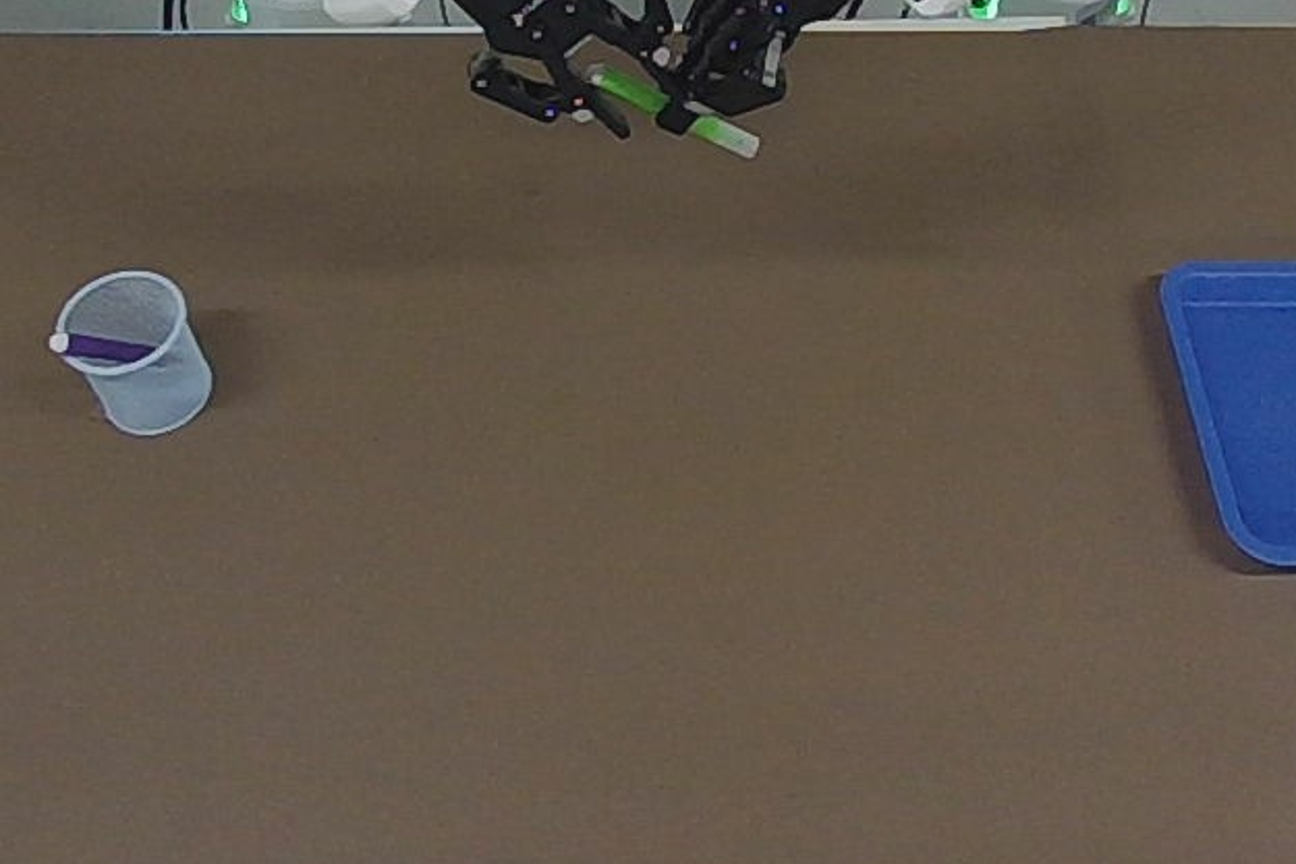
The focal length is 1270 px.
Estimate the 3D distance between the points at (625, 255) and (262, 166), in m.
0.341
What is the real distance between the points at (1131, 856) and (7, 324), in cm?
92.7
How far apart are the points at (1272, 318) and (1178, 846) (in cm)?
43.7
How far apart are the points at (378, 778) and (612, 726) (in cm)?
15.7
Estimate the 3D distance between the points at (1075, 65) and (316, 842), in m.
0.922
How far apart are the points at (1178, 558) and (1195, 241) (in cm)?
30.0
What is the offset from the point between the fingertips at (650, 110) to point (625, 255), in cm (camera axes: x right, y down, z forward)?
-3.1, 8.9, 26.6
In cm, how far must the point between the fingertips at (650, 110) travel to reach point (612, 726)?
41.4
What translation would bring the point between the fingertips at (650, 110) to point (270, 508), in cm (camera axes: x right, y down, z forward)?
-28.6, 27.9, 12.7
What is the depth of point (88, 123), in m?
1.164
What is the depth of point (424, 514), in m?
0.947
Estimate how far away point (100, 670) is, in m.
0.876
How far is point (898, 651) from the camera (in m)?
0.894
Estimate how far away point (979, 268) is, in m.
1.087
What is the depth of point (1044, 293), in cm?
107.2
